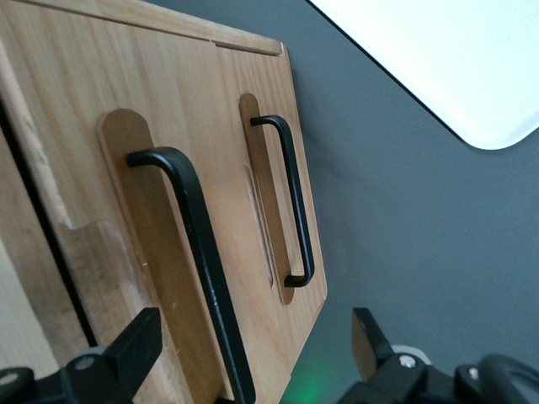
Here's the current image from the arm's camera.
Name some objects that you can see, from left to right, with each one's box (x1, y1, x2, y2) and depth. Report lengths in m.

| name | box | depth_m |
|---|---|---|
| wooden cabinet | [0, 0, 326, 404] | 0.135 |
| white panel | [0, 240, 58, 378] | 0.133 |
| white panel | [312, 0, 539, 149] | 0.309 |

